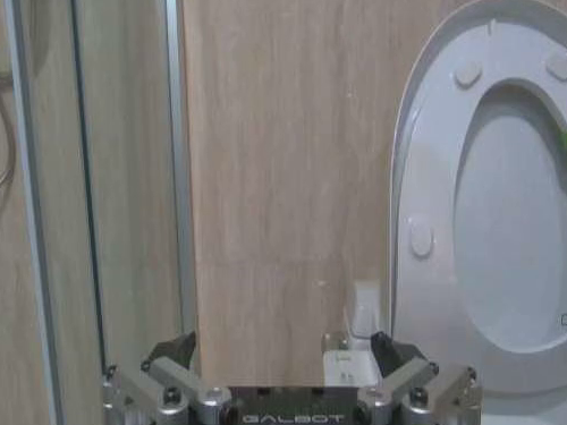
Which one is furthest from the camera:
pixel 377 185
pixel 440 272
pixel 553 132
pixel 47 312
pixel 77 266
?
pixel 377 185

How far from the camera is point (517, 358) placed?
50.7cm

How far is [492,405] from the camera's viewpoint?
517mm

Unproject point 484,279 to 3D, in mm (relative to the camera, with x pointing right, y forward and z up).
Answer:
(321, 596, -81)

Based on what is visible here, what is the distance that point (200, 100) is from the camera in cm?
87.3

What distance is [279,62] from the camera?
0.863m

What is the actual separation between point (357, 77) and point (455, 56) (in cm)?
27.7

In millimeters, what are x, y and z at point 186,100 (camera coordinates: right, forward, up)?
(-233, 873, 200)

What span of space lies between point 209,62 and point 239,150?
169 mm

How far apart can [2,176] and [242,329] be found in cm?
66.7

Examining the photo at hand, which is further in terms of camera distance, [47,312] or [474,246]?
[474,246]

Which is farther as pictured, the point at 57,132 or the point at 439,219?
the point at 439,219

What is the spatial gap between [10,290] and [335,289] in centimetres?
83.9

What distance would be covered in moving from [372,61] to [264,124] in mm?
267

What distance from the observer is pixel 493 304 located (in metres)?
0.594

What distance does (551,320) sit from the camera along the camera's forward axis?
1.912ft

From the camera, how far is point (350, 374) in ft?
1.958

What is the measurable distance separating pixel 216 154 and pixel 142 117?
0.670 feet

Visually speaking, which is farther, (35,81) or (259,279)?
(259,279)

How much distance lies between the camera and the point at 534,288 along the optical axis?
1.941 feet

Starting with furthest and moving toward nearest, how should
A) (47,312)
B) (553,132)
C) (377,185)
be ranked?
(377,185) > (553,132) > (47,312)

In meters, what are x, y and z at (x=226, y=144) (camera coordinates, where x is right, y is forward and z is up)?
(-0.138, 0.875, 0.121)

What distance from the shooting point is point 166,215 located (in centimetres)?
82.0
